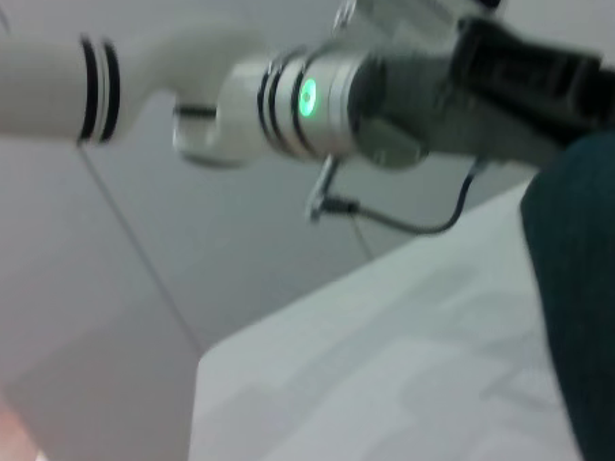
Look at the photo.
Q1. For my depth test, please say which of the spot at (490, 286) and the spot at (71, 25) is the farther object.
A1. spot at (71, 25)

Q2. Pick the nearer of the spot at (280, 4) and the spot at (417, 456).
A2. spot at (417, 456)

Q3. Give an estimate of the distance between the spot at (280, 4) and the spot at (71, 25). [m] Roughly is fine. Number only.
A3. 0.4

Q4. The spot at (57, 303) and the spot at (348, 411): which one is nearer to the camera?
A4. spot at (348, 411)

Q5. In the actual world, the spot at (417, 456) is how far from the spot at (57, 303), in m? Roughly is fine. Number only.
A5. 1.3

Q6. Straight-line distance, the spot at (348, 411) to the spot at (148, 316), in m? Roughly is fine. Number only.
A6. 1.2

Q7. In this picture, how far from the camera is the spot at (148, 316), in m? Roughly is fine. Number only.
A7. 1.7

